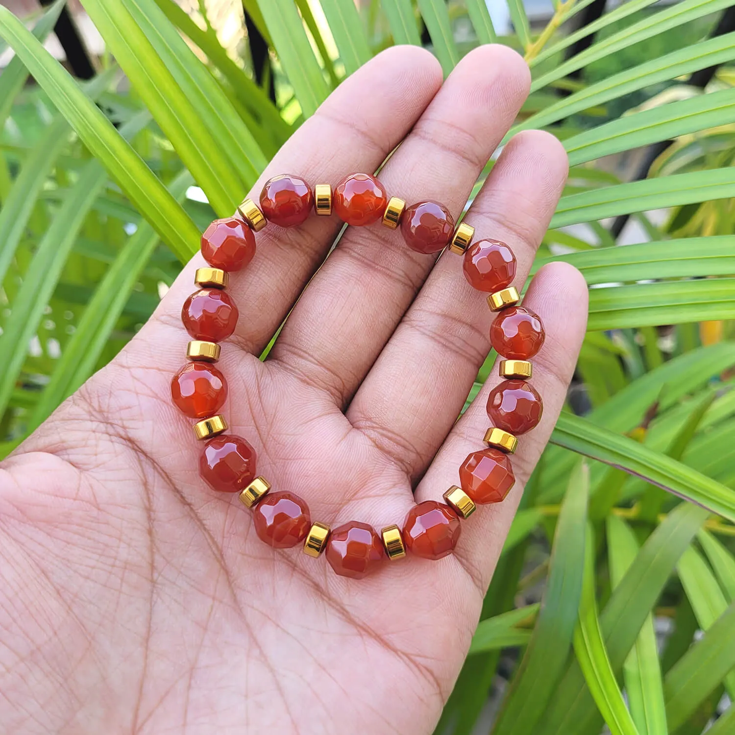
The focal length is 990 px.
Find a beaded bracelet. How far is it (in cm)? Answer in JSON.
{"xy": [239, 453], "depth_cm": 17.5}
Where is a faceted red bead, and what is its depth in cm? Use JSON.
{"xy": [228, 463], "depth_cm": 17.1}
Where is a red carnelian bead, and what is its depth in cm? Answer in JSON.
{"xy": [281, 520], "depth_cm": 17.1}
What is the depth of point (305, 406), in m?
0.182
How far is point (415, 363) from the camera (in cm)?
18.4
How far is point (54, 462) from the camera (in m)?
0.161
